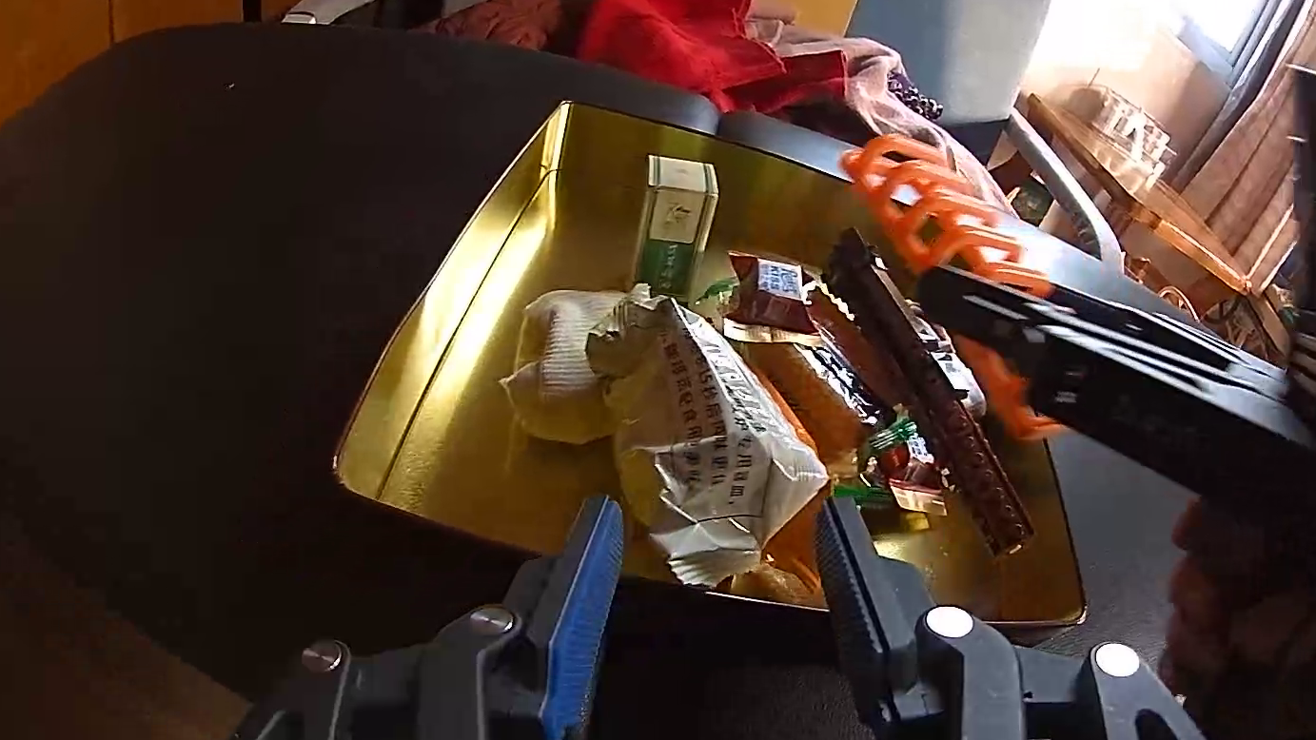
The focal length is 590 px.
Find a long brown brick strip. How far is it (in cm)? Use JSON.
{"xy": [931, 395], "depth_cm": 21.9}
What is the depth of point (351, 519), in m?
0.186
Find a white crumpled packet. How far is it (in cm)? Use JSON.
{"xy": [721, 442], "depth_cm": 16.0}
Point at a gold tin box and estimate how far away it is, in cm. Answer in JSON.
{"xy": [464, 309], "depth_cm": 25.4}
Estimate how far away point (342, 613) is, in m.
0.162
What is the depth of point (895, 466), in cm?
23.5
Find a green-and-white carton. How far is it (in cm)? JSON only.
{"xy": [678, 223], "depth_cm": 24.9}
